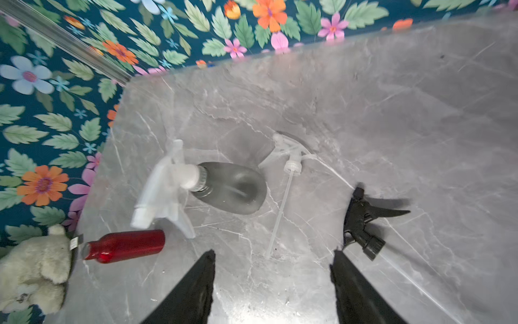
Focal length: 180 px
### If the image were mistakenly rotated 180 degrees, which side of centre would the red bottle at (122, 245) land on, right or left?
Right.

### If you removed whichever of the loose whitish nozzle or the red bottle at (122, 245) is further right in the image, which would remain?
The red bottle.

### Suppose the photo is turned upside down. Does the loose whitish nozzle end up nearer the bottom than the red bottle at (122, 245)?
Yes.

### If fog creeps into the image from the bottom edge, which of the red bottle at (122, 245) or the loose whitish nozzle is swallowed first?
The red bottle.

